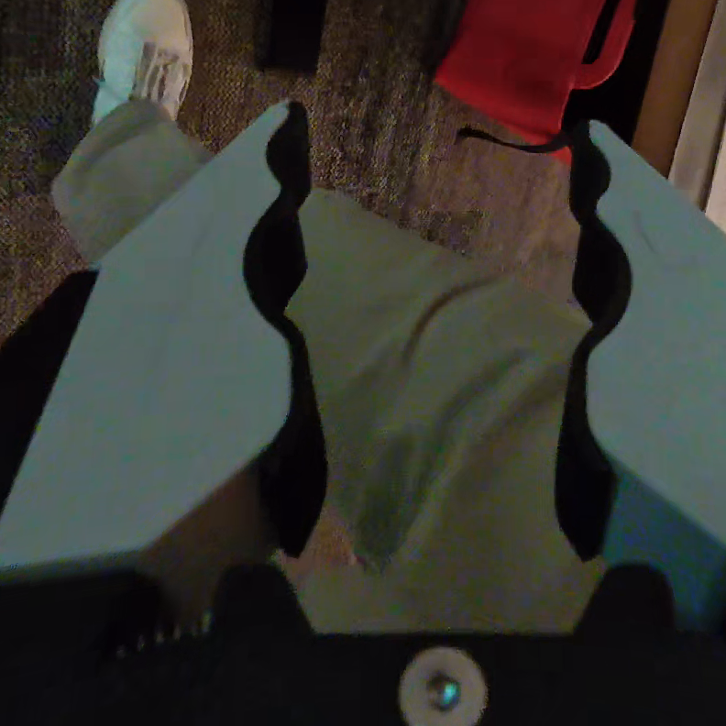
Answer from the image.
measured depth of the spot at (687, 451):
7.2 cm
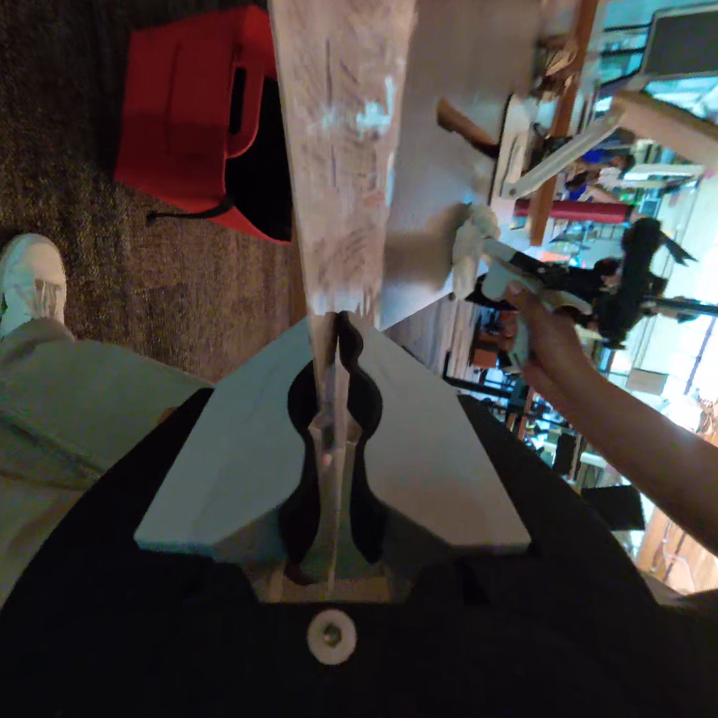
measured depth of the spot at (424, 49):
28.2 cm
